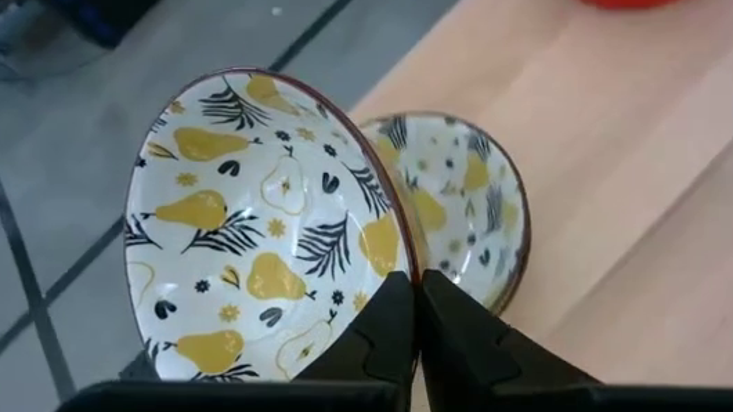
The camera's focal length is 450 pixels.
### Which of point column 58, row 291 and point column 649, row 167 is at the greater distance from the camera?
point column 58, row 291

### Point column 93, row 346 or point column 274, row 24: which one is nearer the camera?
point column 93, row 346

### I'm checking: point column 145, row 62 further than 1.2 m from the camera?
Yes.

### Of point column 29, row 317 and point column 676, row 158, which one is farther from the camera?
point column 29, row 317

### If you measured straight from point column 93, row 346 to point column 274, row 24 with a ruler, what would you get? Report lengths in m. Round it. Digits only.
1.3

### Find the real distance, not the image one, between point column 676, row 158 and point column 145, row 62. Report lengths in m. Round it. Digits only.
2.1

